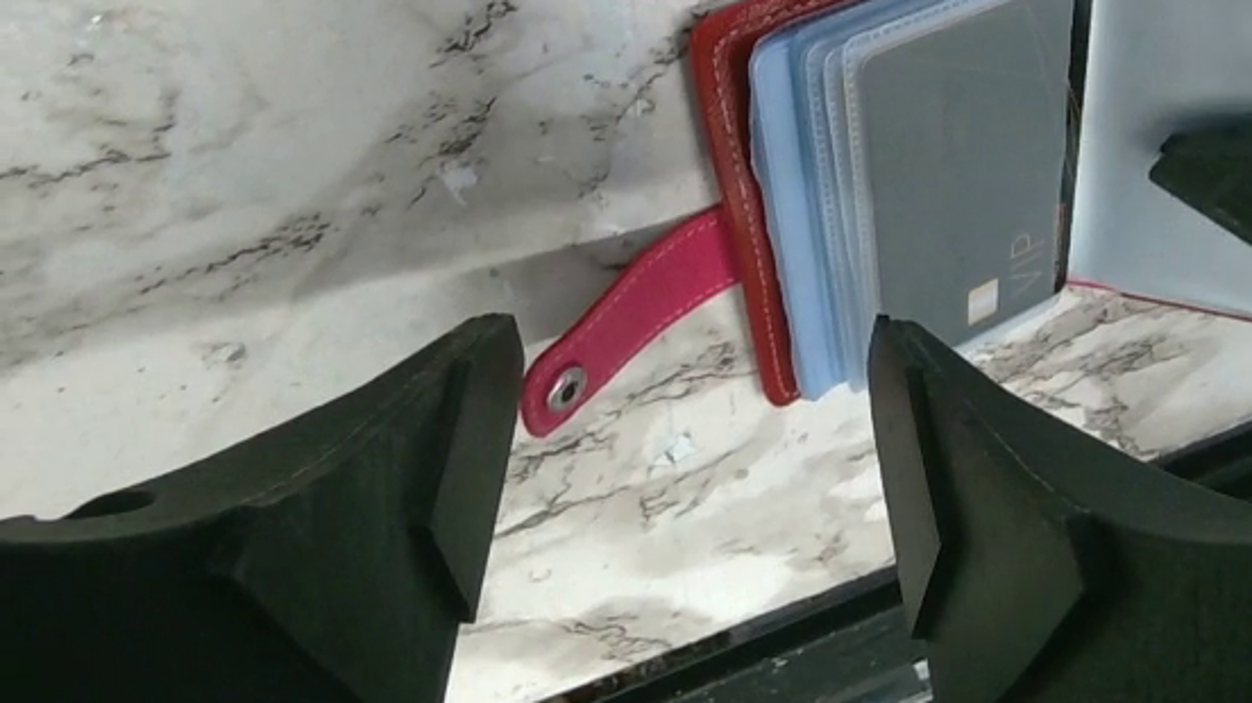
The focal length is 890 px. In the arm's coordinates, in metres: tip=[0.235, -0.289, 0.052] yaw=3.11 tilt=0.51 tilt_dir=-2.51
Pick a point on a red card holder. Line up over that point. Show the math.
Red card holder: pixel (717, 248)
Going straight down, the gripper lands at: (623, 227)
Error right in the picture ≈ 0.019 m
Error up in the picture ≈ -0.008 m
Picture right, in the arm's axes = (cos(yaw), sin(yaw)) = (cos(3.11), sin(3.11)) = (-1.000, 0.032)
Picture up, in the arm's axes = (-sin(yaw), cos(yaw)) = (-0.032, -1.000)
Move = error right × picture right + error up × picture up = 0.019 × (-1.000, 0.032) + (-0.008) × (-0.032, -1.000) = (-0.019, 0.009) m
Goal = tip + move = (0.235, -0.289) + (-0.019, 0.009) = (0.216, -0.280) m
Distance to move = √((-0.019)² + 0.009²) = 0.021 m
Lined up before moving (within 0.02 m)? 0.021 ≥ 0.02, so no
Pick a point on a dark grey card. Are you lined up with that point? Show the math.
Dark grey card: pixel (969, 103)
Going straight down, the gripper lands at: (623, 227)
Error right in the picture ≈ 0.067 m
Error up in the picture ≈ 0.022 m
Picture right, in the arm's axes = (cos(yaw), sin(yaw)) = (cos(3.11), sin(3.11)) = (-1.000, 0.032)
Picture up, in the arm's axes = (-sin(yaw), cos(yaw)) = (-0.032, -1.000)
Move = error right × picture right + error up × picture up = 0.067 × (-1.000, 0.032) + 0.022 × (-0.032, -1.000) = (-0.068, -0.020) m
Goal = tip + move = (0.235, -0.289) + (-0.068, -0.020) = (0.167, -0.309) m
Distance to move = √((-0.068)² + (-0.020)²) = 0.071 m
Lined up (within 0.02 m)? 0.071 ≥ 0.02, so no
